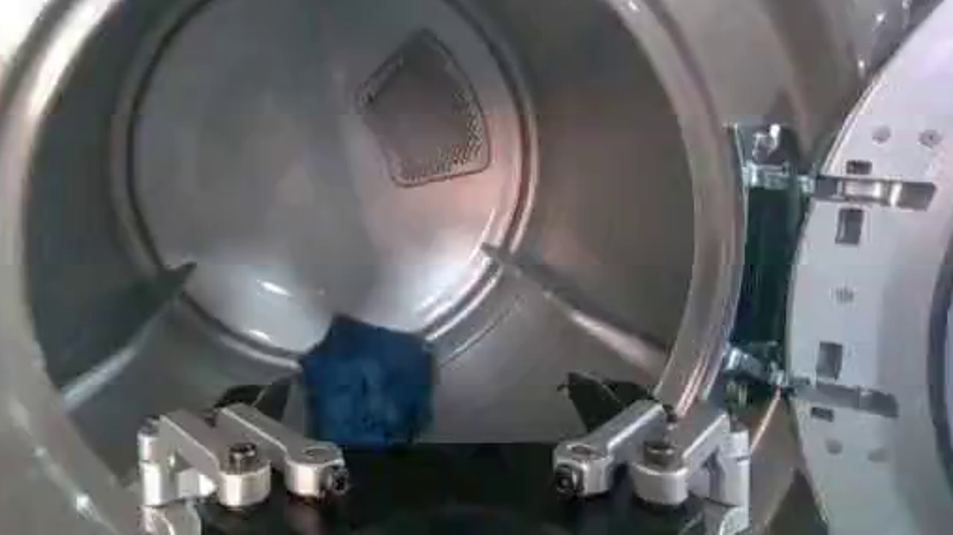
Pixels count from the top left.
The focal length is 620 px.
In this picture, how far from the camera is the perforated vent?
about 13.7 centimetres
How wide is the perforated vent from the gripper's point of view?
about 2.3 centimetres
